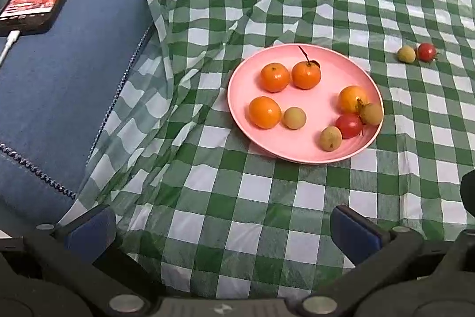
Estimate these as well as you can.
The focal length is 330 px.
lens-to-pink plate located at (299, 146) distance: 15 in
the small orange fruit located at (264, 112) depth: 15 in
the charging phone located at (30, 10) compared to the red tomato located at (350, 124), nearer: the charging phone
